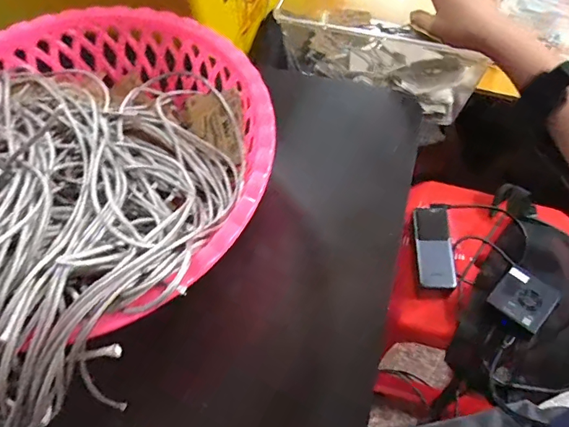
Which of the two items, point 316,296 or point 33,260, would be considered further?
point 316,296

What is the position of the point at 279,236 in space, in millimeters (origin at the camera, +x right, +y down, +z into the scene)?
(-4, 21, 423)

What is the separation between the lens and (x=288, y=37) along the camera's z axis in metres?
0.768

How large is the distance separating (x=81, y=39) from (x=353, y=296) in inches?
13.95

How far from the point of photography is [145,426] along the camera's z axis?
380 millimetres

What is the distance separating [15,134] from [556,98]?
1.515 ft

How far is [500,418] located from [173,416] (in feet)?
1.129

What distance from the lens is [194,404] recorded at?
0.395 metres

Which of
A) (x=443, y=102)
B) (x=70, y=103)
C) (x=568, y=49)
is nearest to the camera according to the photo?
(x=70, y=103)

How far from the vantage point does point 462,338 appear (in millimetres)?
656

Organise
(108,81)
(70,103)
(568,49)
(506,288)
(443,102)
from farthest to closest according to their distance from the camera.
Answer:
(568,49) > (443,102) > (506,288) > (108,81) > (70,103)

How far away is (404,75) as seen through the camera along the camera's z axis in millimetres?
712

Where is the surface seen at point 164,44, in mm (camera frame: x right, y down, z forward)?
(-113, -161, 448)

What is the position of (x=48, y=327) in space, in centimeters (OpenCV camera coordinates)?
(-14.2, 6.9, 29.3)

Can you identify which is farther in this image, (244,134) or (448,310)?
(448,310)

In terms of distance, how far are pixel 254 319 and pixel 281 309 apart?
0.025 meters

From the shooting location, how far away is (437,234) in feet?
2.207

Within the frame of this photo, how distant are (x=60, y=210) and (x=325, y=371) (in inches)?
9.99

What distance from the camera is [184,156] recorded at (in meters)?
0.400

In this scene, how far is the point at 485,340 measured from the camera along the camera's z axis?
644mm

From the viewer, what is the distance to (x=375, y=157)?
48.4 centimetres

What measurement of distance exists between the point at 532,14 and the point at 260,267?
736 millimetres

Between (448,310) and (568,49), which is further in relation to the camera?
(568,49)
